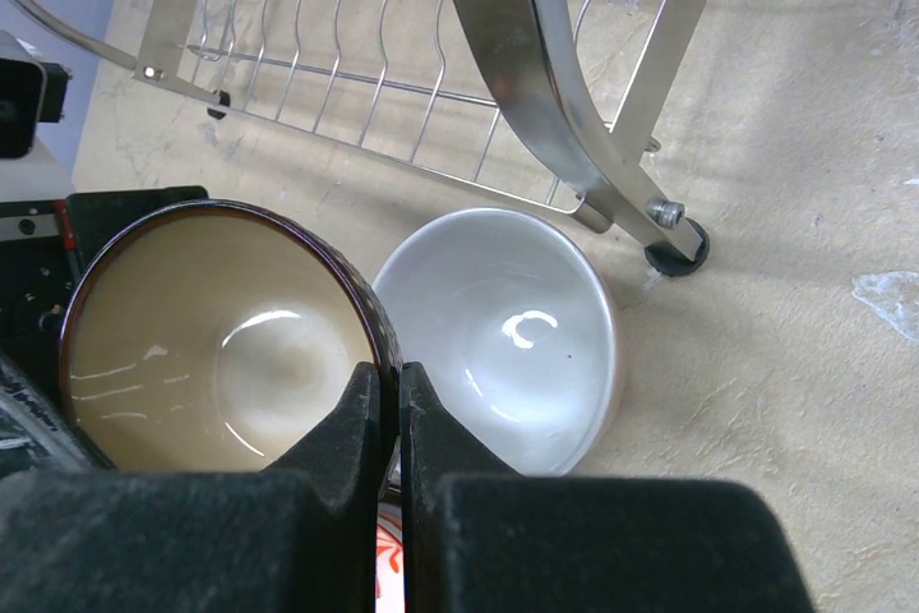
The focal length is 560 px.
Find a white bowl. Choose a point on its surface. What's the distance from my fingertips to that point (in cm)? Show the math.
Where the fingertips would meet: pixel (391, 372), depth ≈ 15.0 cm
White bowl: pixel (489, 287), depth ≈ 25.6 cm
Ahead = object depth − fingertip depth = 25.6 − 15.0 = 10.6 cm
Right of the fingertips ≈ 4.4 cm
Down from the fingertips ≈ -2.8 cm
Total distance = √(ahead² + right² + down²) = √(10.6² + 4.4² + (-2.8)²) = 11.8 cm
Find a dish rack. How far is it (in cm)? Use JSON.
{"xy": [283, 63], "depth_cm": 40.8}
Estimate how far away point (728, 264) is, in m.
0.215
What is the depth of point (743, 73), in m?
0.219
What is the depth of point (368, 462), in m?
0.085
